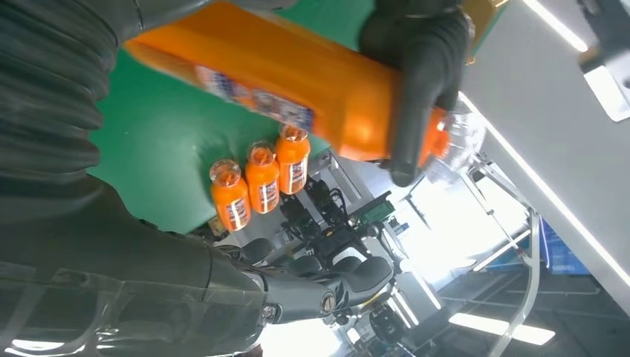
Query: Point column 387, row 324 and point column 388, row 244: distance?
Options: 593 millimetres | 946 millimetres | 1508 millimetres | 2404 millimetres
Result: 593 millimetres
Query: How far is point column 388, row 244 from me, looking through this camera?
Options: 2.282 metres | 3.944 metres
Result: 2.282 metres
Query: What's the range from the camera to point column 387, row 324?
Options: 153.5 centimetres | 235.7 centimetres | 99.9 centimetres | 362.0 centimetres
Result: 235.7 centimetres
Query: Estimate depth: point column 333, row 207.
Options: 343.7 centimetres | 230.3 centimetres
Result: 230.3 centimetres
